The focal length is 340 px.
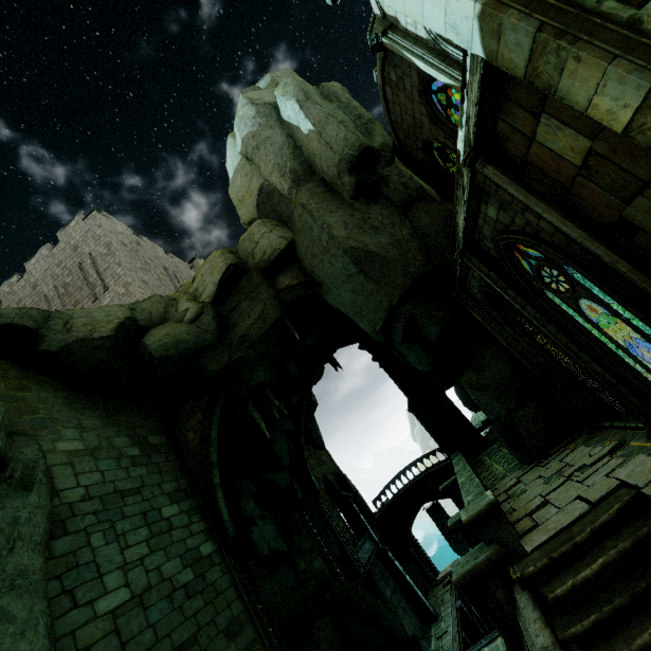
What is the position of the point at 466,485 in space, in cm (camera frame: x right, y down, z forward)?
(479, 543, 1139)

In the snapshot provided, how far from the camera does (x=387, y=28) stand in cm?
1158

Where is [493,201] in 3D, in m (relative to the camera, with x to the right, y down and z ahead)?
(3.26, -2.40, 6.55)

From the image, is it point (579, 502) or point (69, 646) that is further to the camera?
point (69, 646)

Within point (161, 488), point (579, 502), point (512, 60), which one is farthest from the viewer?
point (161, 488)

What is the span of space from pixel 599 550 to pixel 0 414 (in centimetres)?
1373

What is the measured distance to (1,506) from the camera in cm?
828

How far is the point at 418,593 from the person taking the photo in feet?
78.9

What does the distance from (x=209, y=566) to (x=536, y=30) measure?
15.8 m

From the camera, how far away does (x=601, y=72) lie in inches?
108

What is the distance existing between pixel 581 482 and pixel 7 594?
12.7 m

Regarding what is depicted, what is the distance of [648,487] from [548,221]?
4.63 m

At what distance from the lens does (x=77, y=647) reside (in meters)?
7.79

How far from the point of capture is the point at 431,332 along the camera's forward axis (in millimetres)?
12741

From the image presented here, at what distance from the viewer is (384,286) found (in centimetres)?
1274

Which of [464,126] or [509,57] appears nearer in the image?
[509,57]

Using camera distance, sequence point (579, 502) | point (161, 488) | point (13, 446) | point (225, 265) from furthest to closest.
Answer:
point (225, 265), point (161, 488), point (13, 446), point (579, 502)

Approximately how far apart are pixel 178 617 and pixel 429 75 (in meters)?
19.2

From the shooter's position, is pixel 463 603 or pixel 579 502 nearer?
pixel 579 502

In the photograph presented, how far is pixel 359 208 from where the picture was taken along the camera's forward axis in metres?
13.5

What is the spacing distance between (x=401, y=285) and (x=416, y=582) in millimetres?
28901

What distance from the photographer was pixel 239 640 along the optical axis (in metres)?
11.1

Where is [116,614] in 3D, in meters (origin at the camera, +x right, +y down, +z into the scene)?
(-5.47, 7.59, 8.86)
